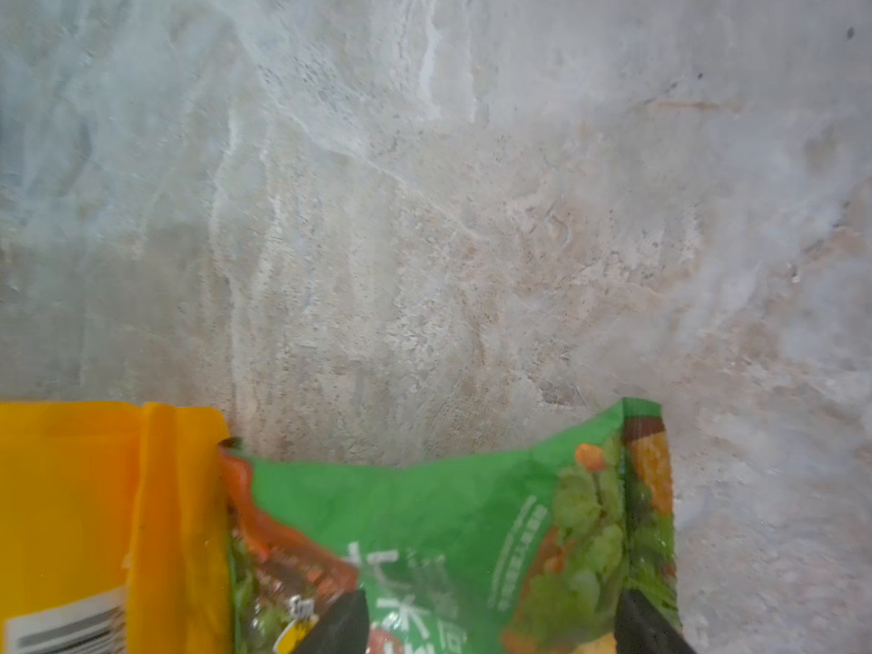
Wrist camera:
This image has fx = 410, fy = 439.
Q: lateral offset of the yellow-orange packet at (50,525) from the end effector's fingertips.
left 4.0 in

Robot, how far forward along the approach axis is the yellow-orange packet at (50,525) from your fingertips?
about 0.4 in

